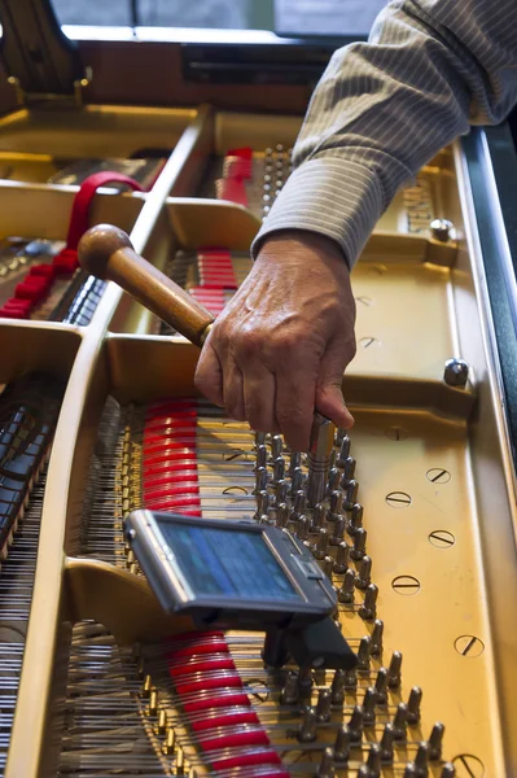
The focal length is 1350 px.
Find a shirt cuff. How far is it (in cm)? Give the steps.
Location: (328, 204)
Edges: (266, 217), (382, 193)
Span in the image = √((382 − 266)² + (217 − 193)²) = 118 px
Physical span ≈ 9.4 cm
Depth = focal length × physical span / span in the image = 1350 × 9.4 / 118 = 107.5 cm
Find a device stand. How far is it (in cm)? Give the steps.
Location: (309, 647)
Edges: (264, 645), (351, 650)
Span in the image = √((351 − 264)² + (650 − 645)²) = 87 px
Physical span ≈ 5.5 cm
Depth = focal length × physical span / span in the image = 1350 × 5.5 / 87 = 85.3 cm
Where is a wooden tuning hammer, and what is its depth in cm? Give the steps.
Location: (143, 282)
Edges: (83, 235), (207, 333)
Span in the image = √((207 − 83)² + (333 − 235)²) = 158 px
Physical span ≈ 12.8 cm
Depth = focal length × physical span / span in the image = 1350 × 12.8 / 158 = 109.4 cm
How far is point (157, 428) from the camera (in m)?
1.124
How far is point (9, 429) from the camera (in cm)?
108.5
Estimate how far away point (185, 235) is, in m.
1.356
